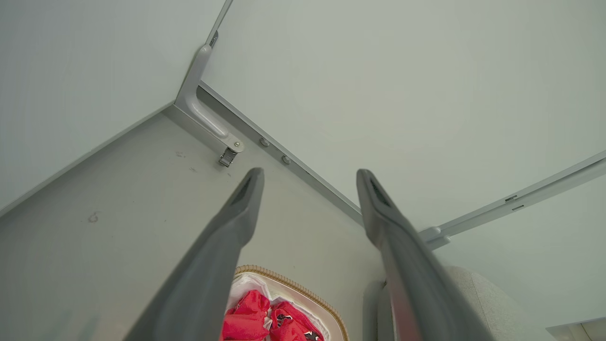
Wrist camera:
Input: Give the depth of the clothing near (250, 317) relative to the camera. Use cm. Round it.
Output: 36
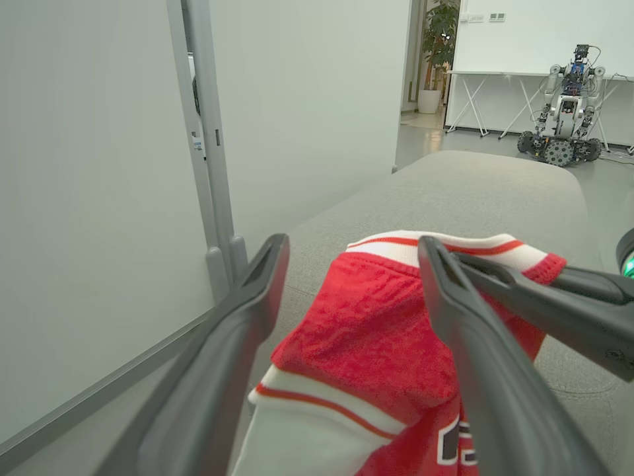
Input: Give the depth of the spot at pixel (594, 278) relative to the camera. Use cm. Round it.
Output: 12
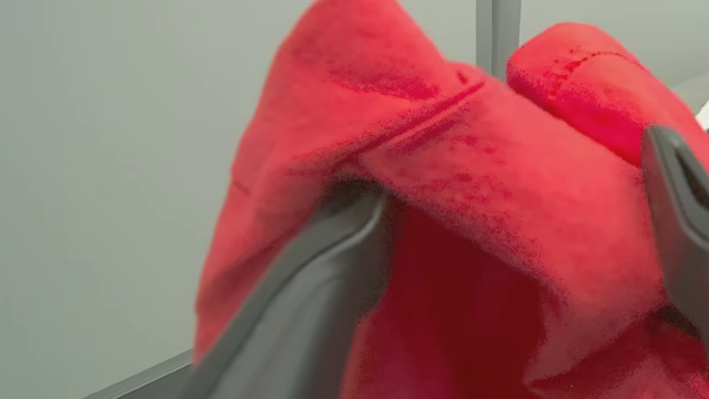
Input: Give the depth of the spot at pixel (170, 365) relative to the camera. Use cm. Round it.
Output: 74
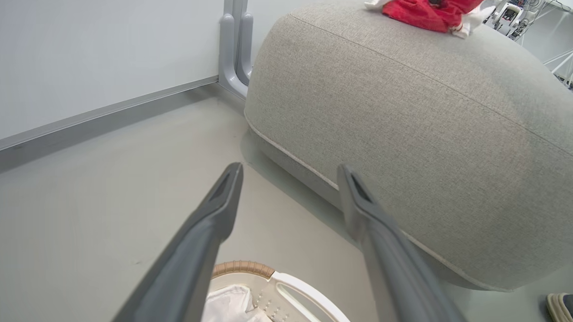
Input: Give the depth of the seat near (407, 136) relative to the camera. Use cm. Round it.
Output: 30
